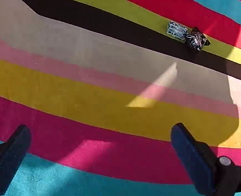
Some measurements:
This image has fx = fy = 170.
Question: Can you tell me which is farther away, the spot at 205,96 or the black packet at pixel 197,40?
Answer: the black packet at pixel 197,40

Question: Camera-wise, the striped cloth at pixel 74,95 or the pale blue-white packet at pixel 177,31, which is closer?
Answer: the striped cloth

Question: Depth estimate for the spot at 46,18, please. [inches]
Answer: 8 in

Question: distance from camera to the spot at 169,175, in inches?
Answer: 6 in

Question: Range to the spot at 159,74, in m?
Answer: 0.21 m

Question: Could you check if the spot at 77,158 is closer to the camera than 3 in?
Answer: nope

